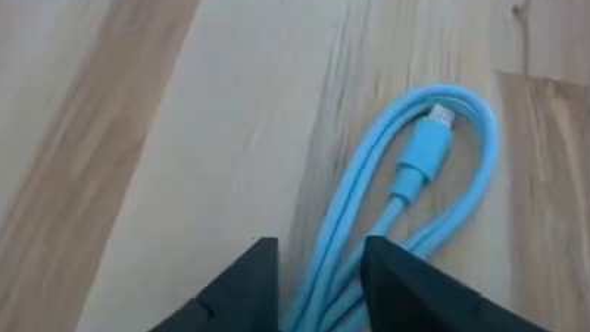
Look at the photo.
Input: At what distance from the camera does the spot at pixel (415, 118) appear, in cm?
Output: 11.4
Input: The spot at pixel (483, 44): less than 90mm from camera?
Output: no
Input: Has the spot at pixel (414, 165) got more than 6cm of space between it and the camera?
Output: yes
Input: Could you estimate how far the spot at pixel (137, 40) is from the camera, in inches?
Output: 4.9
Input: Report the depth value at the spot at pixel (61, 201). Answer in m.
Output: 0.106
